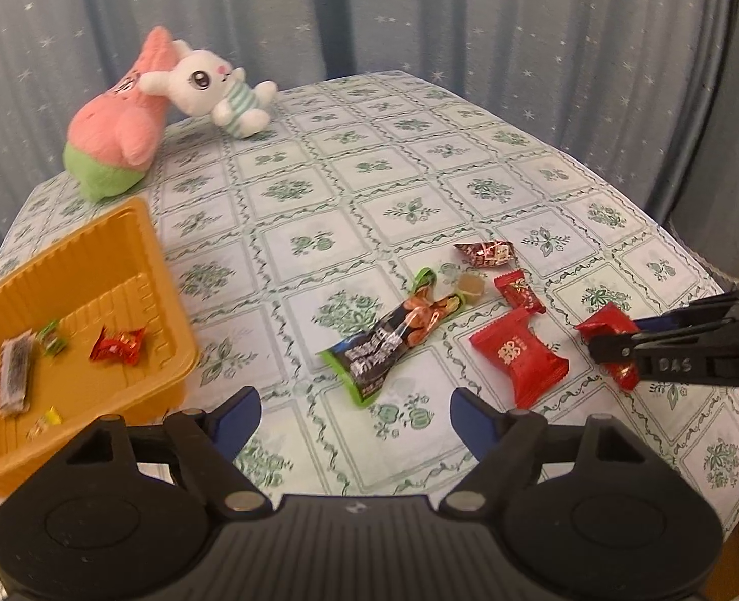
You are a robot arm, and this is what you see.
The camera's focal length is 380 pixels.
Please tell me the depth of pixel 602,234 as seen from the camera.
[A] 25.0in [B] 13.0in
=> [B]
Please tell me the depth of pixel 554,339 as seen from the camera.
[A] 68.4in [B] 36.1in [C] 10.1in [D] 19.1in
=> [C]
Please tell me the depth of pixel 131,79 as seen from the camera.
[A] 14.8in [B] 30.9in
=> [A]
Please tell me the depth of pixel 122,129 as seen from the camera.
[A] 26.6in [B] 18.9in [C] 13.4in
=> [C]
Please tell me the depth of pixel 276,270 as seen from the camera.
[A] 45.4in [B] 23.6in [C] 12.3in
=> [C]
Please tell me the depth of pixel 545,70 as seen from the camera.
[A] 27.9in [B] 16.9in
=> [A]
